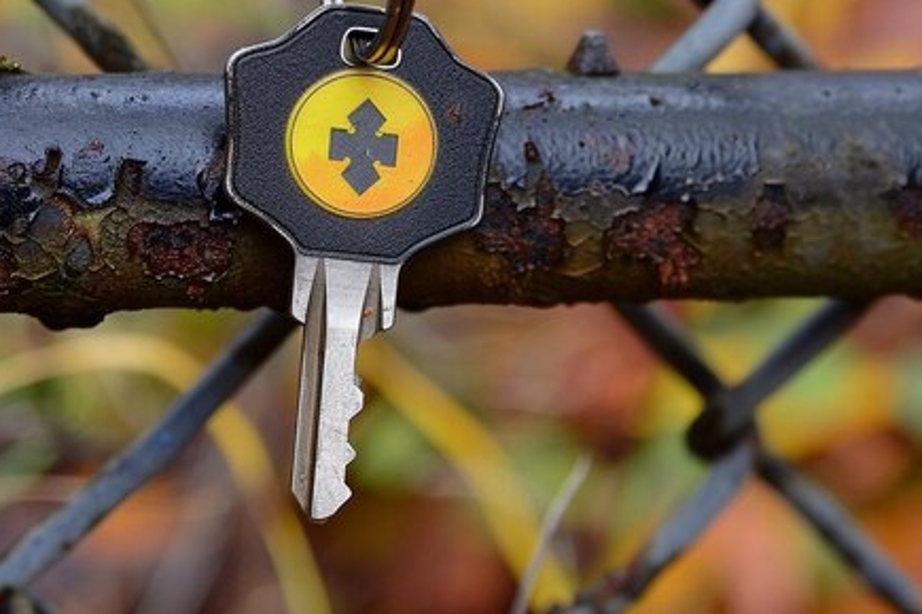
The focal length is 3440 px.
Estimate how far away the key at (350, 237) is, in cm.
39.5
